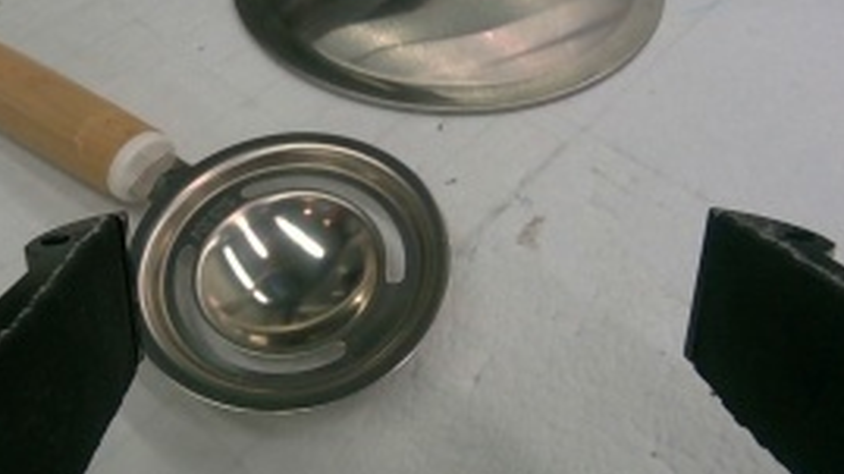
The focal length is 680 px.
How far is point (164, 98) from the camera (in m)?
0.202
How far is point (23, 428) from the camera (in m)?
0.067
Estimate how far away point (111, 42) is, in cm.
22.0
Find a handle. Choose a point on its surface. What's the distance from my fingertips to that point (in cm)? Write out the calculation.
Where the fingertips would meet: at (395, 259), depth ≈ 11.2 cm
Handle: at (45, 111), depth ≈ 17.5 cm
Ahead = object depth - fingertip depth = 17.5 - 11.2 = 6.3 cm
Right of the fingertips ≈ -8.5 cm
Down from the fingertips ≈ -3.4 cm
Total distance = √(ahead² + right² + down²) = √(6.3² + (-8.5)² + (-3.4)²) = 11.1 cm
